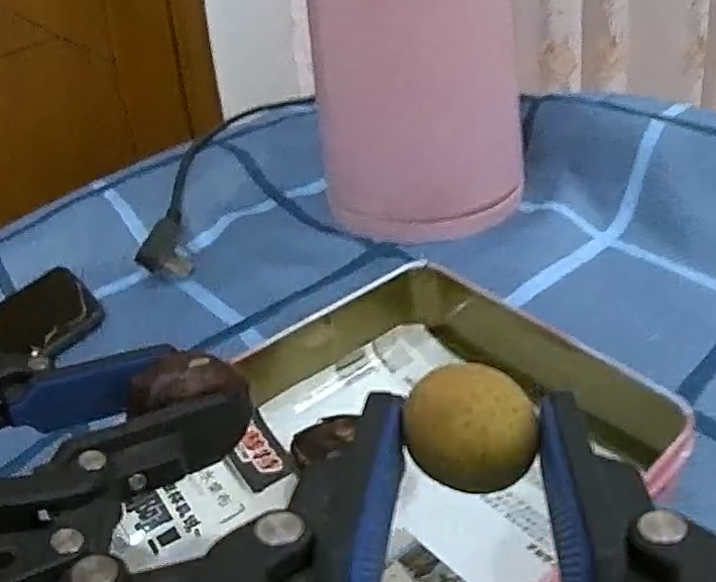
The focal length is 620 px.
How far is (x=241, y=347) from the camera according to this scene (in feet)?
1.055

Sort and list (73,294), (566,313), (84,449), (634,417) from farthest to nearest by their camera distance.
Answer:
(73,294) > (566,313) > (634,417) > (84,449)

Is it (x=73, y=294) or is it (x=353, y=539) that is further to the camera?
(x=73, y=294)

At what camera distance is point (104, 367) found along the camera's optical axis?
0.175 meters

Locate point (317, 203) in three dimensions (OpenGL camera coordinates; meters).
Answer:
(-0.030, 0.063, -0.443)

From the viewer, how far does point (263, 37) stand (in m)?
1.001

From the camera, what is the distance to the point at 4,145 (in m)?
0.987

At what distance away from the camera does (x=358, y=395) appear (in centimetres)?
27.9

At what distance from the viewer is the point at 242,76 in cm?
104.3

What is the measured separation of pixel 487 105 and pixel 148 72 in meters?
0.844

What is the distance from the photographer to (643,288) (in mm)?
318

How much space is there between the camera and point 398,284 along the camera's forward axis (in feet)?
0.925

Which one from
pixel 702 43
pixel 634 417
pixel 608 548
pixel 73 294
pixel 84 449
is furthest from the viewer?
pixel 702 43

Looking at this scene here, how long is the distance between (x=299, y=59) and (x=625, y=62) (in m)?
0.635

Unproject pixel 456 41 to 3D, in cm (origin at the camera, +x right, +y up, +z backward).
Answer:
(5.2, 14.0, -32.4)

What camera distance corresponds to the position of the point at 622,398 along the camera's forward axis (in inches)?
8.42

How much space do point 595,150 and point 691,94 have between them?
91.2 cm

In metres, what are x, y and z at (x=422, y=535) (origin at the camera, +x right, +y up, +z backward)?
(0.021, -0.092, -0.219)

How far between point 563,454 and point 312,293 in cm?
27.2

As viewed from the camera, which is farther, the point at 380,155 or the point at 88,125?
the point at 88,125

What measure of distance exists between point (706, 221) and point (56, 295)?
413 millimetres

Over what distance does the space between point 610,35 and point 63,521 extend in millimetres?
1163

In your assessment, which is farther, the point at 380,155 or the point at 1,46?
the point at 1,46
